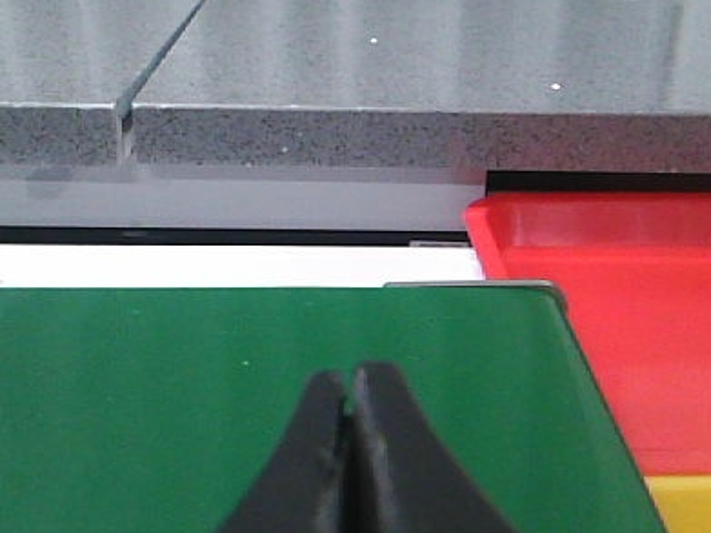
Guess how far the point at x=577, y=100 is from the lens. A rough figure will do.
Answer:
20 inches
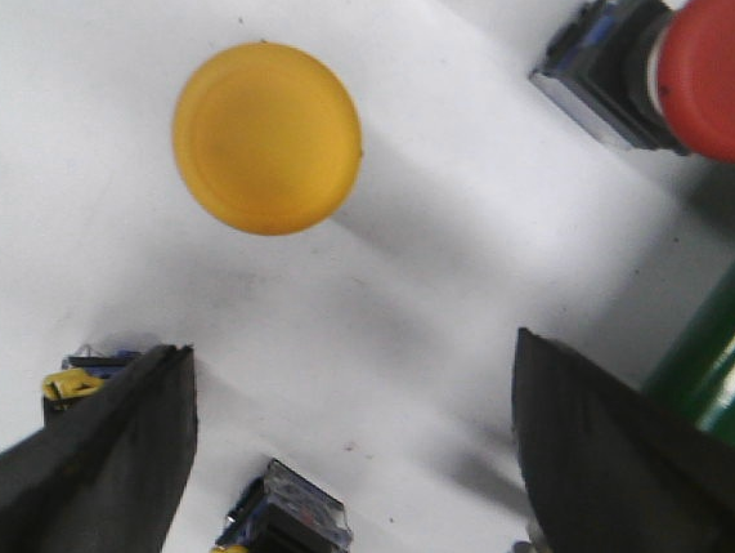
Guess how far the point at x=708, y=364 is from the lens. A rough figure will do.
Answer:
6 inches
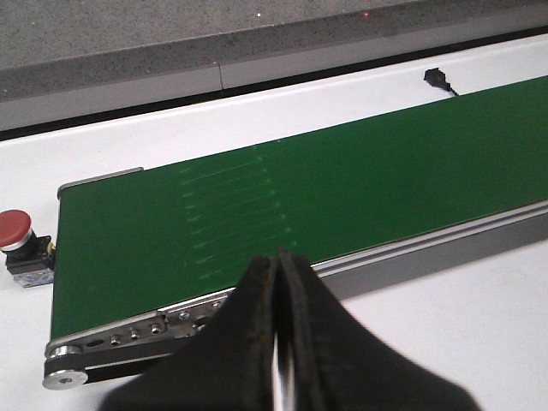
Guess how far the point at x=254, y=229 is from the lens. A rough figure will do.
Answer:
14 inches
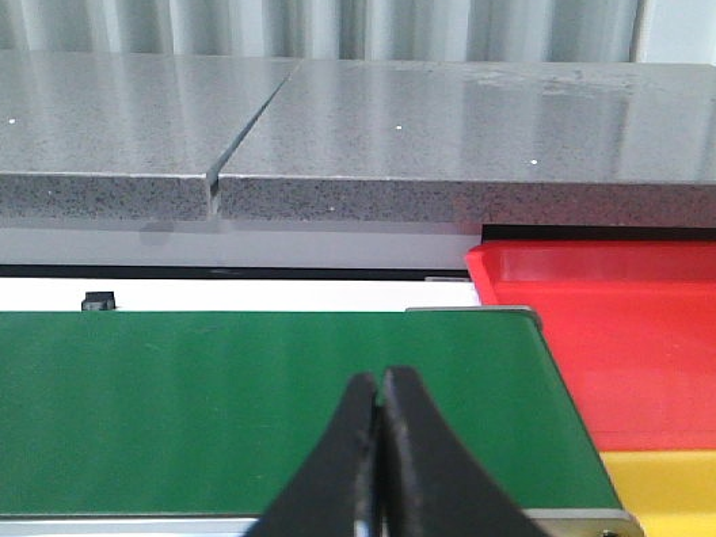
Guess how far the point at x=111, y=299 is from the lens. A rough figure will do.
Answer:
20 inches
